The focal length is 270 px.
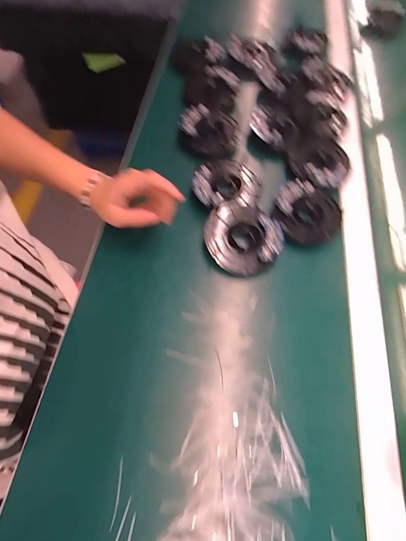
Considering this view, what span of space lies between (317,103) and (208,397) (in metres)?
0.52

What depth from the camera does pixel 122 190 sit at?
311 mm

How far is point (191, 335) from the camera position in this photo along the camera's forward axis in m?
0.33

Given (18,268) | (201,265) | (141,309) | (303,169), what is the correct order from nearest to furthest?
1. (18,268)
2. (141,309)
3. (201,265)
4. (303,169)

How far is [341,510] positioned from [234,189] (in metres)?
0.40

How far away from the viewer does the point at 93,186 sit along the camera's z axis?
1.101 ft

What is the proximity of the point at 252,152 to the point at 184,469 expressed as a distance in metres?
0.46

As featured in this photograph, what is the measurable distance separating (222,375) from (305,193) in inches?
10.98

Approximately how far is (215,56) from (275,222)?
1.271ft

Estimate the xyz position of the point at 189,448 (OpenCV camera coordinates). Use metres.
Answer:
(-0.014, 0.182, 0.279)

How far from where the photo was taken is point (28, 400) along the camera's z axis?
25.8 centimetres

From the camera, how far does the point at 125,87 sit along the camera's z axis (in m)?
0.87

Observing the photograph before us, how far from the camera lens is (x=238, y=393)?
304mm

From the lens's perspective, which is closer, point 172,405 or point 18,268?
point 18,268

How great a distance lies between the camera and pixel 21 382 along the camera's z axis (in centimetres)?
24.1

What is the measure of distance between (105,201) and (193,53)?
1.340 ft

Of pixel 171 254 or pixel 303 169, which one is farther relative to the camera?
pixel 303 169

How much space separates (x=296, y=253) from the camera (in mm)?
412

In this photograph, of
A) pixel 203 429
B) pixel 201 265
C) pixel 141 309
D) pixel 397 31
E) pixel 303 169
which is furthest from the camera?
pixel 397 31

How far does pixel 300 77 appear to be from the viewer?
51.4 cm

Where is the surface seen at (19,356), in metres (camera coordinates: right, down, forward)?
(-0.163, 0.077, 0.243)

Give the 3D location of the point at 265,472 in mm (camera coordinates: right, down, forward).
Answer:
(64, 204, 276)
